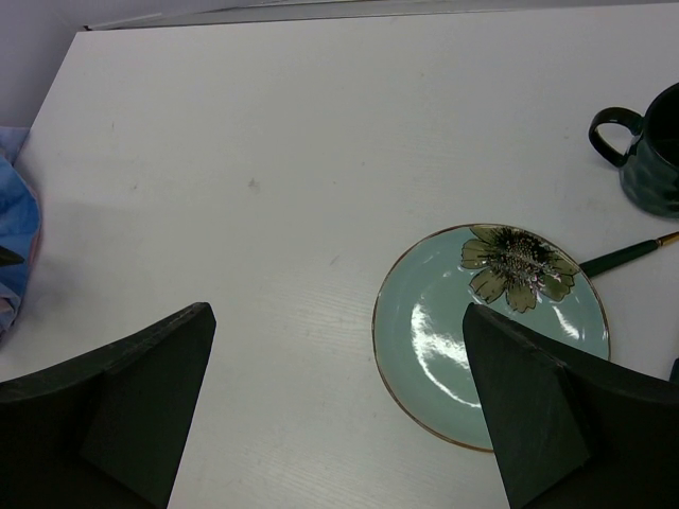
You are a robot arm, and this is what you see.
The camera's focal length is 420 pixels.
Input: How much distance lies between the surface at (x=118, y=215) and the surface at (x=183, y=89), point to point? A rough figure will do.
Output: That's roughly 0.21 metres.
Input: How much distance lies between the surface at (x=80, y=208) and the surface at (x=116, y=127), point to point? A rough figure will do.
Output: That's roughly 0.14 metres.
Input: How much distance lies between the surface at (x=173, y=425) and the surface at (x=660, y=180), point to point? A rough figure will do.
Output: That's roughly 0.38 metres.
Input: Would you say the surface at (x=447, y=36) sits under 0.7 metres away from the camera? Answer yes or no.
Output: Yes
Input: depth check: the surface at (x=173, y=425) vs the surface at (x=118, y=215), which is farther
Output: That's the surface at (x=118, y=215).
